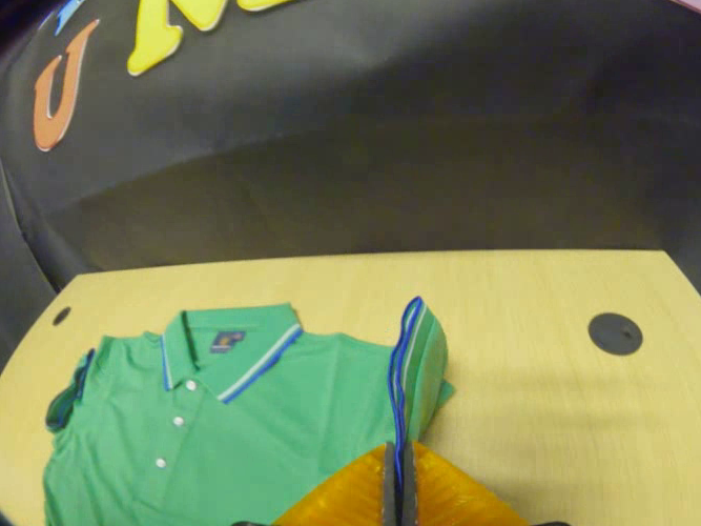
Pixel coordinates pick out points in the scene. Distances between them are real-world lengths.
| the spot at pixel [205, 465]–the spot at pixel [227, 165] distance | 0.33 meters |
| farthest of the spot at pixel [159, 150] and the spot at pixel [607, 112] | the spot at pixel [159, 150] |
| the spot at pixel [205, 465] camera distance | 0.19 meters |
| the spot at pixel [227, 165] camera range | 0.34 meters |
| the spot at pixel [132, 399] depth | 0.27 meters |
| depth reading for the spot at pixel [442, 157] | 0.29 meters |
